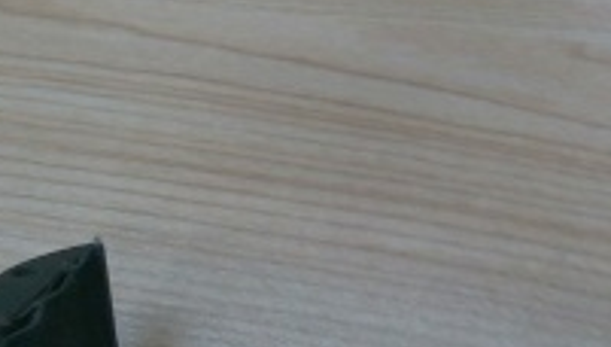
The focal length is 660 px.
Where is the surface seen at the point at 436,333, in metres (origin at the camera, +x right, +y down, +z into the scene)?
(0.020, 0.024, 0.096)

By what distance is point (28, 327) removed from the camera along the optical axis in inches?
2.75

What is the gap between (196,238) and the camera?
10.8 cm

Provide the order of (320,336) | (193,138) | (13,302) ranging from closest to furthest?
(13,302) < (320,336) < (193,138)

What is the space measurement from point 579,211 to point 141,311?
0.071 metres

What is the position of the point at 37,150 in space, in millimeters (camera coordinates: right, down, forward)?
(-46, -4, 120)

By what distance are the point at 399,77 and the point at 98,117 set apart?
0.178 feet

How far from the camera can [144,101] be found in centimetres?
12.3

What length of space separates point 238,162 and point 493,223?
1.74 inches

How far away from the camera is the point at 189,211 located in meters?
0.111

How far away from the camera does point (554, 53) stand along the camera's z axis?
4.77 inches

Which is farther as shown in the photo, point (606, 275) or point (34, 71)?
point (34, 71)

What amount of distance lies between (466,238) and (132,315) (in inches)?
2.10

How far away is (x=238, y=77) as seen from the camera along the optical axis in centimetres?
12.5

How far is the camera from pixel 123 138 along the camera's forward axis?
12.0 cm

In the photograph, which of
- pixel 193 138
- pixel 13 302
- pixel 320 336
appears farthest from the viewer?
pixel 193 138

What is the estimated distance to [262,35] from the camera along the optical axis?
0.129 meters

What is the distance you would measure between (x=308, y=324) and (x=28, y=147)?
0.059 meters

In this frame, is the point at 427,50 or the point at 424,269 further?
the point at 427,50

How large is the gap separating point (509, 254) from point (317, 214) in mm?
32

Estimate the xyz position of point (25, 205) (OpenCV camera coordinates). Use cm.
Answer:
(-4.6, 0.6, 11.5)

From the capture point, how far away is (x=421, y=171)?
11.1 centimetres
